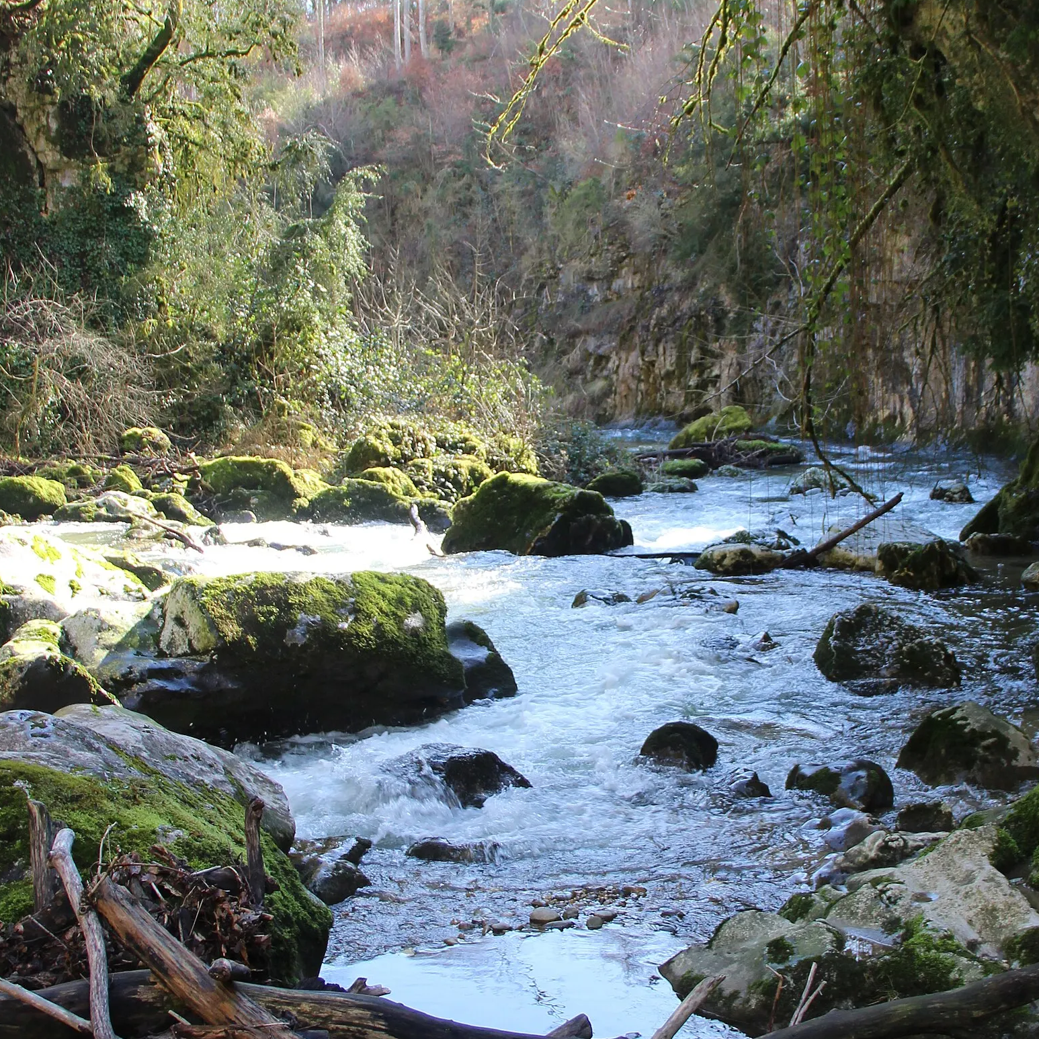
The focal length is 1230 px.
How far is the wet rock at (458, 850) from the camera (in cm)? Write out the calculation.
Edge pixels: (407, 848), (497, 854)
Physical size ≈ 38.0 cm
Size in the image = √((497 - 407)² + (854 - 848)²) = 90 px
Depth = focal length · physical size / size in the image = 1230 · 38.0 / 90 = 519.3 cm
